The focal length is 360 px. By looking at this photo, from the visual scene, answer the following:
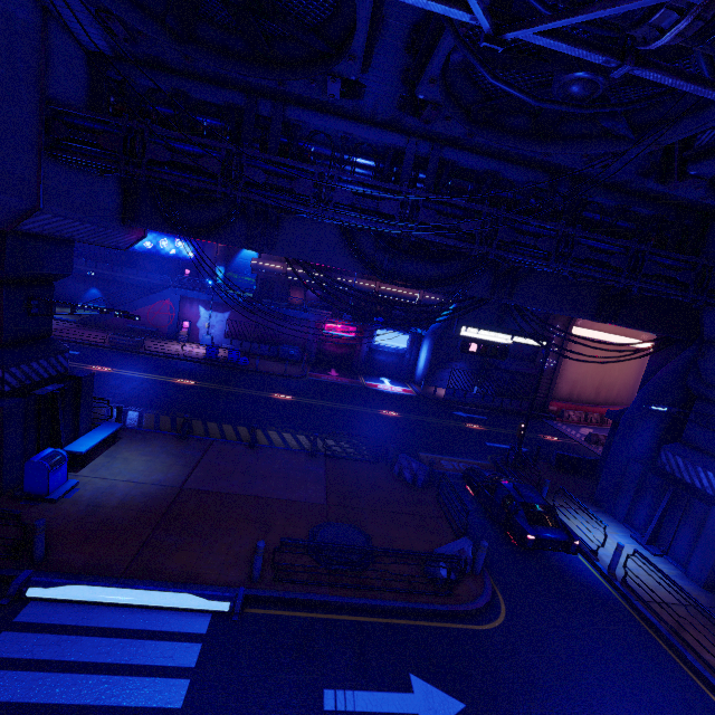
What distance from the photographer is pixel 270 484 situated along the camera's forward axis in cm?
1339

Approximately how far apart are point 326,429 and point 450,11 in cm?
1851

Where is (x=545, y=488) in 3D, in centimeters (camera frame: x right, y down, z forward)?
(843, 588, 1600)

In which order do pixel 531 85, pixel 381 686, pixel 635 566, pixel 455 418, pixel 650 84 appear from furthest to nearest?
pixel 455 418 → pixel 635 566 → pixel 381 686 → pixel 531 85 → pixel 650 84

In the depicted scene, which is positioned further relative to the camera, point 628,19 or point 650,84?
point 650,84

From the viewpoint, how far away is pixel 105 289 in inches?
1491

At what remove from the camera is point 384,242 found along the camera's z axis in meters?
13.3

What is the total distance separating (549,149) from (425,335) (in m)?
26.9

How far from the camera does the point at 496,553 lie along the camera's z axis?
12.3 metres

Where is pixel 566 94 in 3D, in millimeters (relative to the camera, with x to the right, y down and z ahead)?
(3486, -4378, 5949)

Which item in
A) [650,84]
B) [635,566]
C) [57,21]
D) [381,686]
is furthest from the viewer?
[635,566]

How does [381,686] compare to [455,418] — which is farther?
[455,418]

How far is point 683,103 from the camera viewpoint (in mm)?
6410

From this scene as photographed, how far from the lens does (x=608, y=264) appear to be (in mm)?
11641

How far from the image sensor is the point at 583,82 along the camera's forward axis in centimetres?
572

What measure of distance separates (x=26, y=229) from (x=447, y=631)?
1542cm

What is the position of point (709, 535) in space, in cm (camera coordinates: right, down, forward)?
(1218, 616, 1235)

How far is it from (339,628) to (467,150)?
14.1 m

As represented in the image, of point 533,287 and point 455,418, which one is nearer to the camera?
point 533,287

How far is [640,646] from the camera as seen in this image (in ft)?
31.7

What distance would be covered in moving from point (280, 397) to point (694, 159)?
21.5 meters

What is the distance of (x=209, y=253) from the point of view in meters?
43.5

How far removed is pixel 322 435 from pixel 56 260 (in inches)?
516
